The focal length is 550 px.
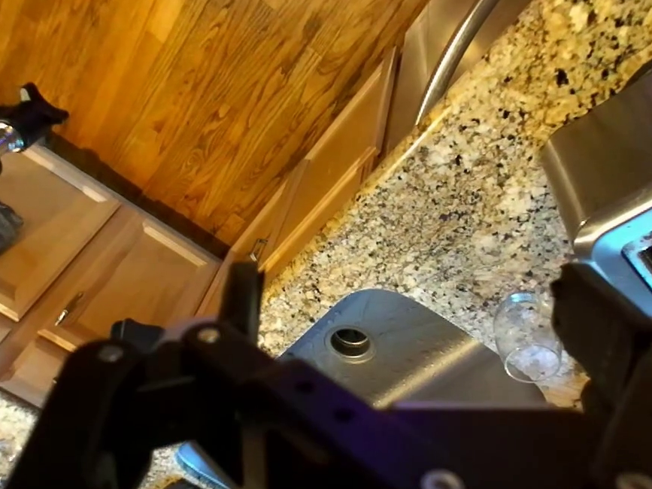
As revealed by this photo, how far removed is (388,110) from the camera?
108.4cm

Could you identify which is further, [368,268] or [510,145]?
[368,268]

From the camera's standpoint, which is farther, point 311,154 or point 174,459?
point 311,154

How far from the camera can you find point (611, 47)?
0.58m

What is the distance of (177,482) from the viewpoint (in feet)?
4.15

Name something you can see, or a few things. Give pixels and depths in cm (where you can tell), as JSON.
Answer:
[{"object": "sink", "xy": [394, 352], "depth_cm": 124.8}, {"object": "clear glass", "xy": [529, 336]}]

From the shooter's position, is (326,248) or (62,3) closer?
(326,248)

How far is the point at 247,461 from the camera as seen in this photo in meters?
0.10

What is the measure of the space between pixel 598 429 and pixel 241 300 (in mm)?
78

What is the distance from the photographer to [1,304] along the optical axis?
1.38 m

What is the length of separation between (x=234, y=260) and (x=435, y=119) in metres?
1.20

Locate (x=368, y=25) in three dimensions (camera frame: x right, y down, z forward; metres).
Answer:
(0.117, -0.602, 1.518)

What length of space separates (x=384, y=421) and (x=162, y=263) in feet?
5.95

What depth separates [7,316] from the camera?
1.37 meters

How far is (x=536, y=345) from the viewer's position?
2.630ft

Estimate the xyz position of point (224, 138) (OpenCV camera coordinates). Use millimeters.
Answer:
(-335, -351, 1805)

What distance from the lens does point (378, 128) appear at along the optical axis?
1.01 metres

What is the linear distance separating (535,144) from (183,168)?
4.798ft
